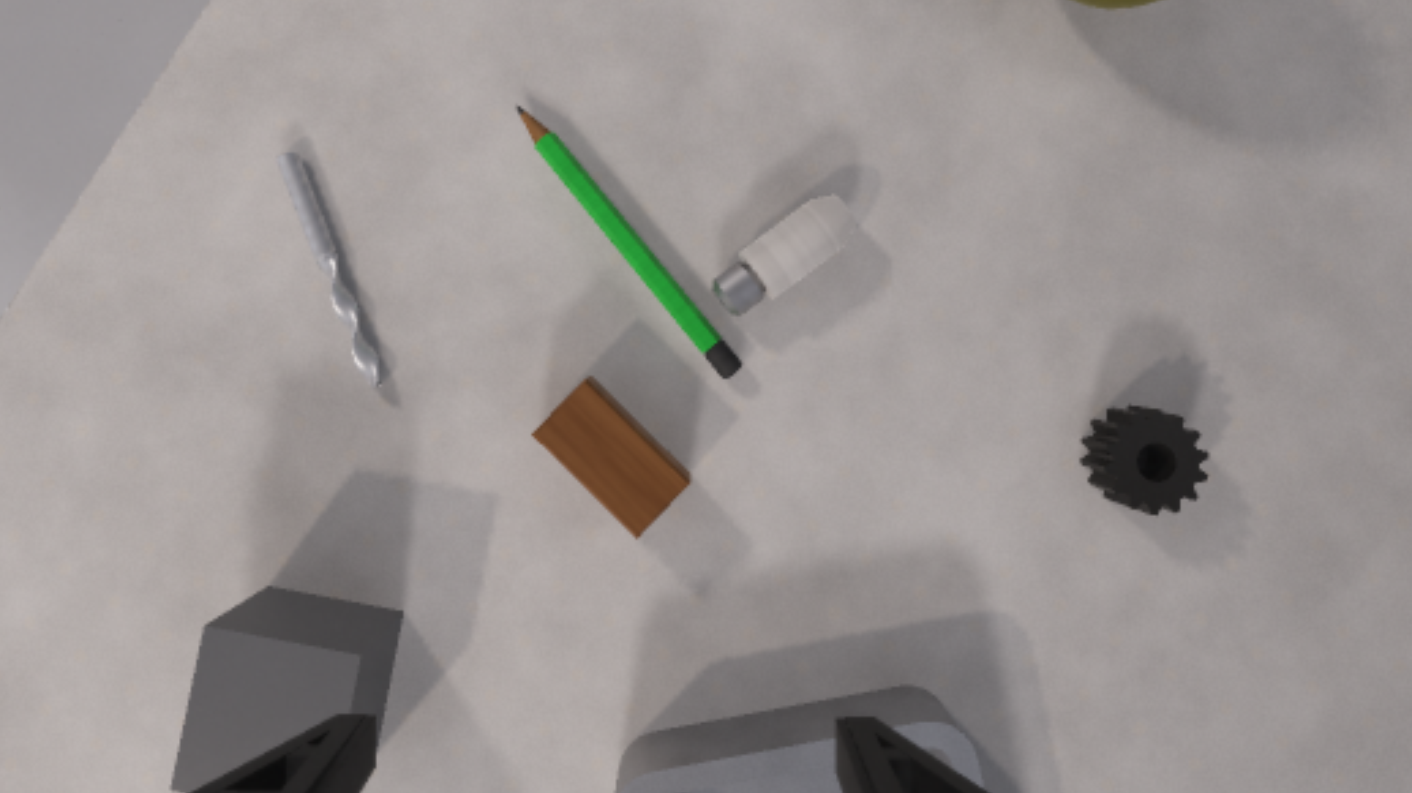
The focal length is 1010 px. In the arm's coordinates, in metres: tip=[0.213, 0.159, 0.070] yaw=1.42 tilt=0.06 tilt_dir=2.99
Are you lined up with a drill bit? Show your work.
Drill bit: at (328, 260)
Going straight down, the gripper lands at: (641, 524)
Offset right in the image ≈ -0.104 m
Offset up in the image ≈ 0.082 m
Image right, in the arm's axes = (cos(yaw), sin(yaw)) = (cos(1.42), sin(1.42)) = (0.150, 0.989)
Image up, in the arm's axes = (-sin(yaw), cos(yaw)) = (-0.989, 0.150)
Move = offset right × image right + offset up × image up = -0.104 × (0.150, 0.989) + 0.082 × (-0.989, 0.150) = (-0.097, -0.091) m
New position = tip + move = (0.213, 0.159) + (-0.097, -0.091) = (0.116, 0.068) m
Length of the move = √((-0.097)² + (-0.091)²) = 0.133 m
Lined up (within 0.02 m)? 0.133 ≥ 0.02, so no
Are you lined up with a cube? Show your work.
Cube: at (282, 677)
Going straight down, the gripper lands at: (641, 524)
Offset right in the image ≈ -0.101 m
Offset up in the image ≈ -0.038 m
Image right, in the arm's axes = (cos(yaw), sin(yaw)) = (cos(1.42), sin(1.42)) = (0.150, 0.989)
Image up, in the arm's axes = (-sin(yaw), cos(yaw)) = (-0.989, 0.150)
Move = offset right × image right + offset up × image up = -0.101 × (0.150, 0.989) + (-0.038) × (-0.989, 0.150) = (0.022, -0.106) m
New position = tip + move = (0.213, 0.159) + (0.022, -0.106) = (0.235, 0.053) m
Length of the move = √(0.022² + (-0.106)²) = 0.108 m
Lined up (within 0.02 m)? 0.108 ≥ 0.02, so no
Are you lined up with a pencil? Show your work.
Pencil: at (631, 246)
Going straight down, the gripper lands at: (641, 524)
Offset right in the image ≈ -0.003 m
Offset up in the image ≈ 0.087 m
Image right, in the arm's axes = (cos(yaw), sin(yaw)) = (cos(1.42), sin(1.42)) = (0.150, 0.989)
Image up, in the arm's axes = (-sin(yaw), cos(yaw)) = (-0.989, 0.150)
Move = offset right × image right + offset up × image up = -0.003 × (0.150, 0.989) + 0.087 × (-0.989, 0.150) = (-0.086, 0.010) m
New position = tip + move = (0.213, 0.159) + (-0.086, 0.010) = (0.127, 0.169) m
Length of the move = √((-0.086)² + 0.010²) = 0.087 m
Lined up (within 0.02 m)? 0.087 ≥ 0.02, so no
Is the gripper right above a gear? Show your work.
Gear: at (1162, 459)
Going straight down, the gripper lands at: (641, 524)
Offset right in the image ≈ 0.165 m
Offset up in the image ≈ 0.018 m
Image right, in the arm's axes = (cos(yaw), sin(yaw)) = (cos(1.42), sin(1.42)) = (0.150, 0.989)
Image up, in the arm's axes = (-sin(yaw), cos(yaw)) = (-0.989, 0.150)
Move = offset right × image right + offset up × image up = 0.165 × (0.150, 0.989) + 0.018 × (-0.989, 0.150) = (0.007, 0.166) m
New position = tip + move = (0.213, 0.159) + (0.007, 0.166) = (0.220, 0.325) m
Length of the move = √(0.007² + 0.166²) = 0.166 m
Lined up (within 0.02 m)? 0.166 ≥ 0.02, so no
